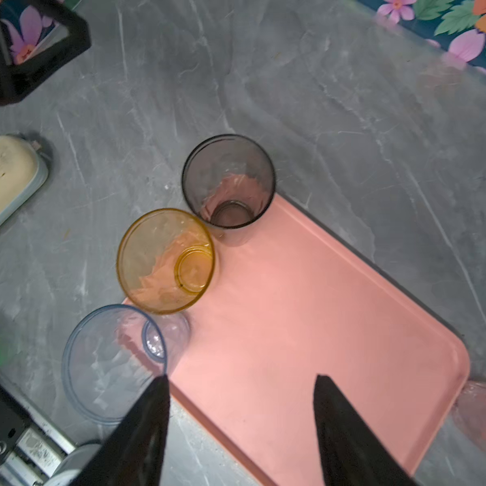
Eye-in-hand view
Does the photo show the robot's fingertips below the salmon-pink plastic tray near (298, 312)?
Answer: yes
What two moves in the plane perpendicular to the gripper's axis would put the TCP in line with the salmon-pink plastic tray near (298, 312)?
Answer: 0.081 m right; 0.149 m down
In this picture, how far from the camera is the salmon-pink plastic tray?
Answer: 0.350 m
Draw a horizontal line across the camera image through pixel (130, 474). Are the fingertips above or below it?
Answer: above
